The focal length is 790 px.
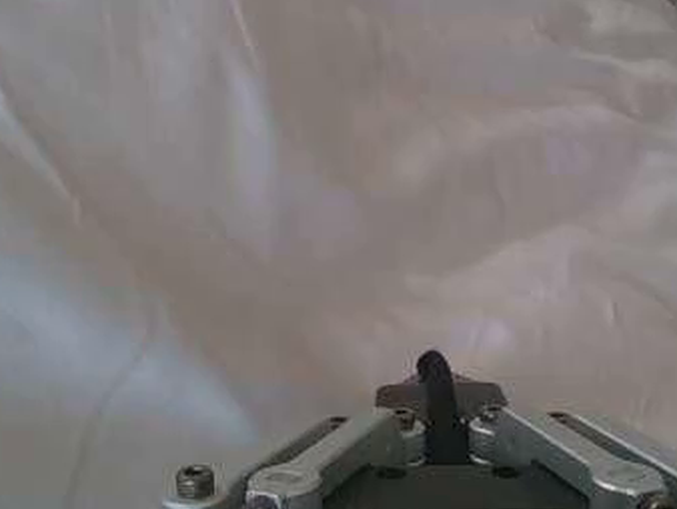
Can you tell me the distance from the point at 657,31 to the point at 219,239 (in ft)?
2.986

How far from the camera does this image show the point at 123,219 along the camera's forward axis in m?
0.183

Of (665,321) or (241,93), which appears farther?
(665,321)

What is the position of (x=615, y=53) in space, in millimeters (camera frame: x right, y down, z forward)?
(274, -198, 753)

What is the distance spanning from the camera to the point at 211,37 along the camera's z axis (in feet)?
0.772

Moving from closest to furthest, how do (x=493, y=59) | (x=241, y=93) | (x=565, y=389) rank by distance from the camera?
(x=241, y=93), (x=565, y=389), (x=493, y=59)

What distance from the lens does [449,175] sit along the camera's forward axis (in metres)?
0.331

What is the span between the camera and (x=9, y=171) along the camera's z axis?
0.162 meters

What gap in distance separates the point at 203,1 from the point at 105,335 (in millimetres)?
120

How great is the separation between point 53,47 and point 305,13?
0.144 meters

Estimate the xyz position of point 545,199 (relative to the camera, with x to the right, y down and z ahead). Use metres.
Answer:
(0.103, -0.027, 0.385)

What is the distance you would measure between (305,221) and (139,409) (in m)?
0.092

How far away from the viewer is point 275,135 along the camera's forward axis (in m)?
0.243

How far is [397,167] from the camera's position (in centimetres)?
30.3

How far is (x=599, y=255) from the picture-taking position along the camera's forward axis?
366 millimetres

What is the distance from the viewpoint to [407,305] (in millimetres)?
255

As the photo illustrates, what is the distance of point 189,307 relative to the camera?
189 mm

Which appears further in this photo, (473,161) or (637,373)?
(473,161)

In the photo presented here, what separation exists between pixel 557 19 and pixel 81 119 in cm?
56.9

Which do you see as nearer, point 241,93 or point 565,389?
point 241,93

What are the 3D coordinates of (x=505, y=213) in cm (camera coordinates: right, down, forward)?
(7.4, -1.8, 34.4)

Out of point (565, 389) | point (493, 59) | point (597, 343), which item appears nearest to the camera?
point (565, 389)

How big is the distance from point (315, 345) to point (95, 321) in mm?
69
